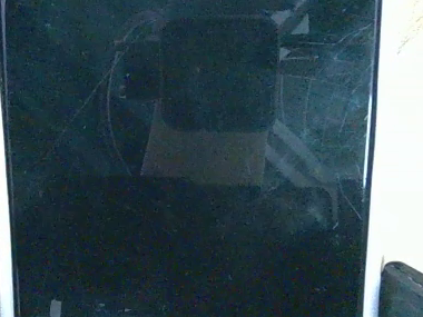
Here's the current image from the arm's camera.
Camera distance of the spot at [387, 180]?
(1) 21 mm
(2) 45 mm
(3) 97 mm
3
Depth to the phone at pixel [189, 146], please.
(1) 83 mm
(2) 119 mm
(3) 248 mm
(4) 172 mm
1
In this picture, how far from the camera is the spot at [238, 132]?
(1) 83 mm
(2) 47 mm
1
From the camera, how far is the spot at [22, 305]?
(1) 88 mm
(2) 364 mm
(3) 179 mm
1
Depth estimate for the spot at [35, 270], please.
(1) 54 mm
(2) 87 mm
2
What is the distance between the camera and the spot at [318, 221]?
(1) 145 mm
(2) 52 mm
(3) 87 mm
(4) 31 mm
3
